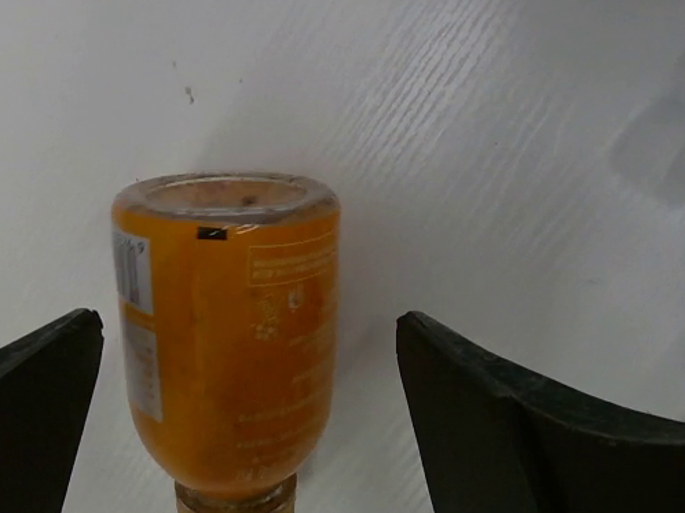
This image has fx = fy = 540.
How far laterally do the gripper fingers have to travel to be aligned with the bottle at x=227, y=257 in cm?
left 0.3 cm
